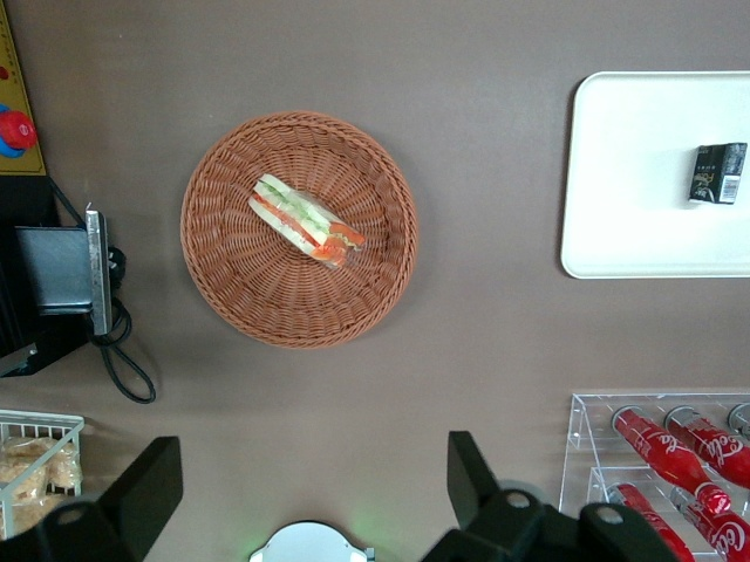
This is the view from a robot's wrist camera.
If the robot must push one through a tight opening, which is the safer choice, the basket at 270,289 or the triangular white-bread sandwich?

the triangular white-bread sandwich

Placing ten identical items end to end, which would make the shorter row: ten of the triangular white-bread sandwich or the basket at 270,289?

the triangular white-bread sandwich

